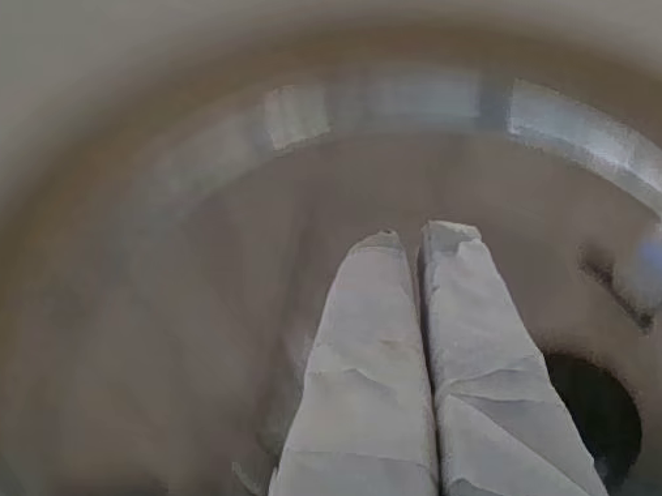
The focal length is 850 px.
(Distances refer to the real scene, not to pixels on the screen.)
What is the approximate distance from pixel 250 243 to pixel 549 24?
0.153m

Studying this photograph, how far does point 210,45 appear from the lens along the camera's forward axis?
33.8cm

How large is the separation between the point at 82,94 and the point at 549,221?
18.0cm

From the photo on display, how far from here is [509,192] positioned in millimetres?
314

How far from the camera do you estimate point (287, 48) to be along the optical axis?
336mm

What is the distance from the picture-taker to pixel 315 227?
305 mm

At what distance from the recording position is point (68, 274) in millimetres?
290

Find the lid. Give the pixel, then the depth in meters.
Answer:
(179,375), 0.277 meters

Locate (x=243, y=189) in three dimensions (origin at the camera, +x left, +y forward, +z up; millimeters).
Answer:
(32, 311, 21)

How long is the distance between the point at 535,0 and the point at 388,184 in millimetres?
105

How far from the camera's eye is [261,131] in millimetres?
322

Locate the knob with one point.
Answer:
(602, 420)

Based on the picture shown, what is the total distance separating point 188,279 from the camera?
293 mm

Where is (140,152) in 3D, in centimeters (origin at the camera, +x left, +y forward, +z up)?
(6.9, 31.3, 3.5)

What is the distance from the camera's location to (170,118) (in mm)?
321
